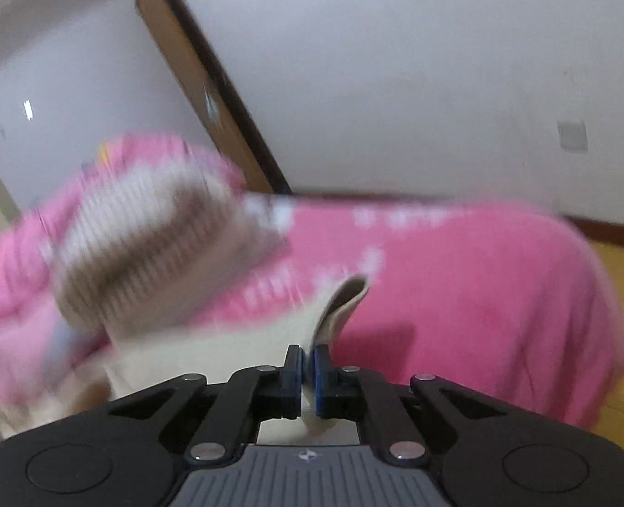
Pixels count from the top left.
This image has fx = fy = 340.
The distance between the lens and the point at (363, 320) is 22.7 centimeters.
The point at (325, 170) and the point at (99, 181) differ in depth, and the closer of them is the point at (99, 181).
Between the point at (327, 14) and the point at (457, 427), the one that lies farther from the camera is the point at (327, 14).
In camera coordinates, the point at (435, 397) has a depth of 7.6 centimeters.
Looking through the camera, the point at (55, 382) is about 35.8 centimeters away.
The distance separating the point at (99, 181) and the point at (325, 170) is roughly 123.2 centimeters.
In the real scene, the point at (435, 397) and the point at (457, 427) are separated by 1.4 centimeters, point to point.
